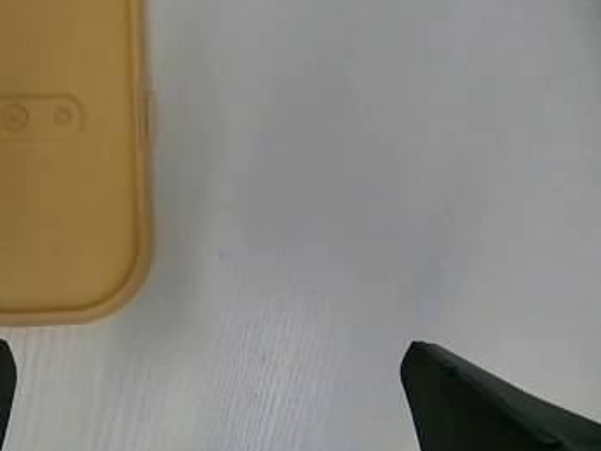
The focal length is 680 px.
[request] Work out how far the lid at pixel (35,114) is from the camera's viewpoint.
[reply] It's 0.294 m away.
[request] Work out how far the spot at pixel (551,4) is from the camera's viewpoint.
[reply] It's 0.360 m away.
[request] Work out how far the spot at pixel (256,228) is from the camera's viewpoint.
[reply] It's 0.321 m away.
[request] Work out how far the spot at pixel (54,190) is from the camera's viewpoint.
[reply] It's 0.295 m away.
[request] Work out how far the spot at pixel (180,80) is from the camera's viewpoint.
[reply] It's 0.316 m away.
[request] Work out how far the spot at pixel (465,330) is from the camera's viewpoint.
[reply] It's 0.342 m away.
